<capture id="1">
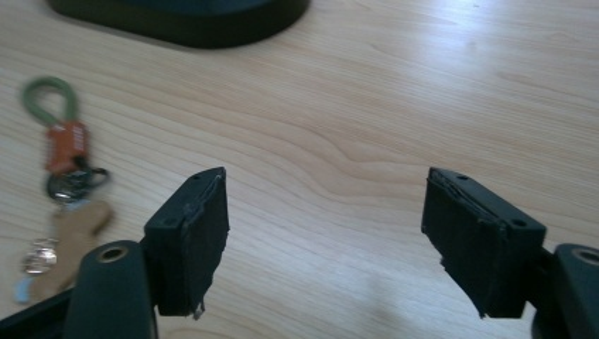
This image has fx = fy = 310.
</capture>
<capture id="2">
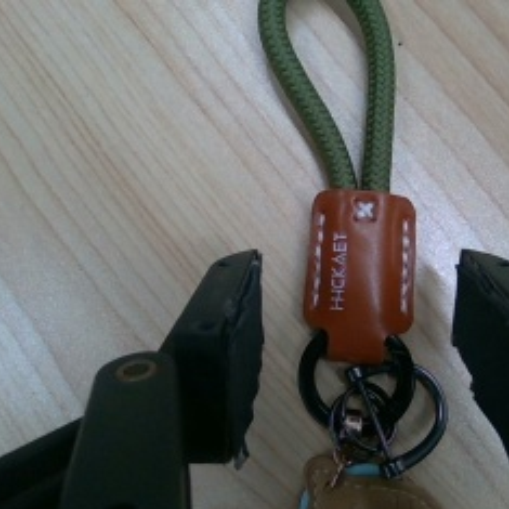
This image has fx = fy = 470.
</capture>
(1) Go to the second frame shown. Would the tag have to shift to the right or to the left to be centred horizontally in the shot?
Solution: left
